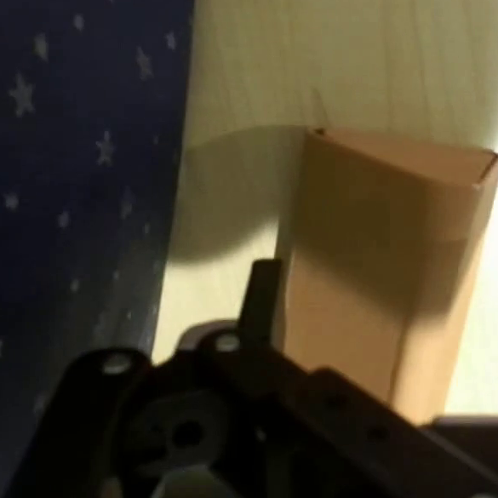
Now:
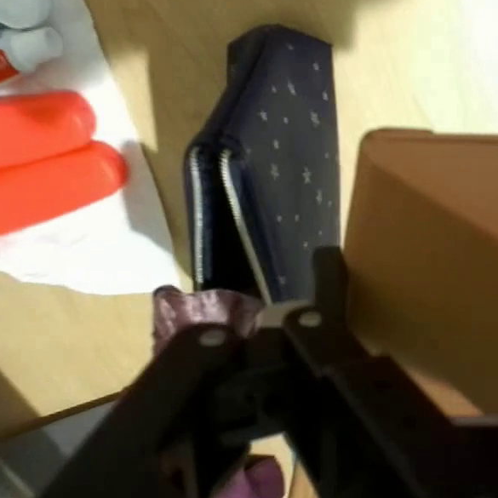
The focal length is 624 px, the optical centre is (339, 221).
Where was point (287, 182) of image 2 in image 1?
[51, 133]
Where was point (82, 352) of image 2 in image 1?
out of view
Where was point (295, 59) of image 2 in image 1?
out of view
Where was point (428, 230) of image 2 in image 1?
moved
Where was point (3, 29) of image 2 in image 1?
out of view
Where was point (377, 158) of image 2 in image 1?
moved
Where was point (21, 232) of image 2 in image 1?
out of view
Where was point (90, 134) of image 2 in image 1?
out of view
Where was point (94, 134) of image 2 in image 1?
out of view
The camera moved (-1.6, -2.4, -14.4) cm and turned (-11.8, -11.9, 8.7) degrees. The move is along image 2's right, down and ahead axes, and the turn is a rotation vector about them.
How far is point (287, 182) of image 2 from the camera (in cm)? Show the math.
In image 1: (51, 133)
Lens distortion: small
With the camera's turn undone = (51, 133) rotated by (11.8, 11.9, -8.7) degrees = (169, 43)
Disparity in y = 43 - 182 = -139 px
Pixels from centre = 43 - 221 = -178 px
Depth = (focal length · move down - pixels from centre · move ahead) / disparity = (624 · (-2.4) - (-178) · (-14.4)) / (-139) = (-1497.6 - 2563.2) / (-139) = -4060.8 / (-139) = 29.2 cm
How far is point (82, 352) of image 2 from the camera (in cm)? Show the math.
In image 1: out of view, so can't triangulate
Estimated depth ≈ 49.1 cm
